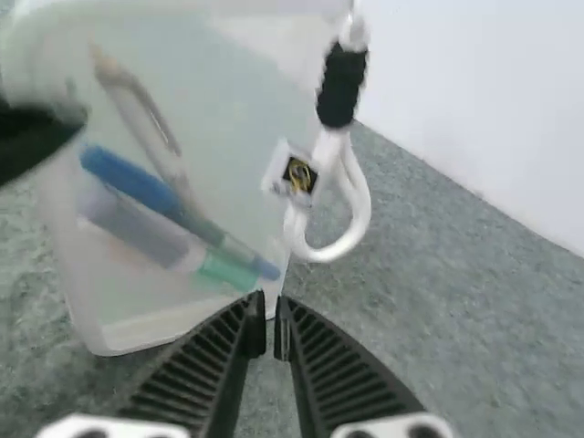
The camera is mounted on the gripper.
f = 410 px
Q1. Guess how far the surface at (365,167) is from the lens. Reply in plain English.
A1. The surface at (365,167) sits about 40.9 cm away.

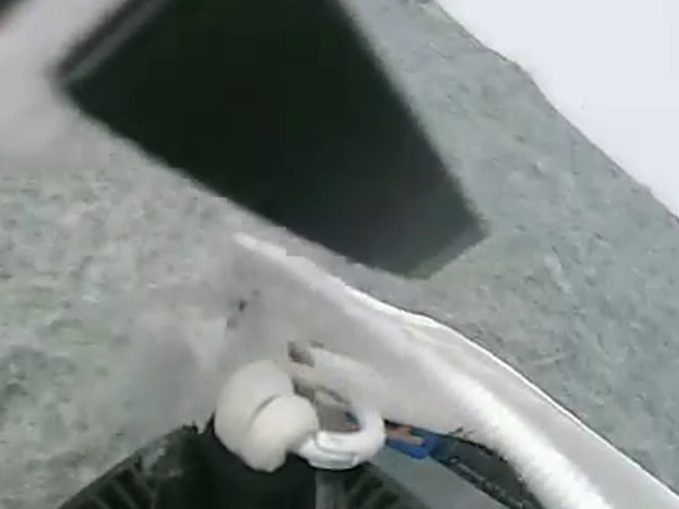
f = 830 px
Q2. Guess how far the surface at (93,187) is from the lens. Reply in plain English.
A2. The surface at (93,187) sits about 30.3 cm away.

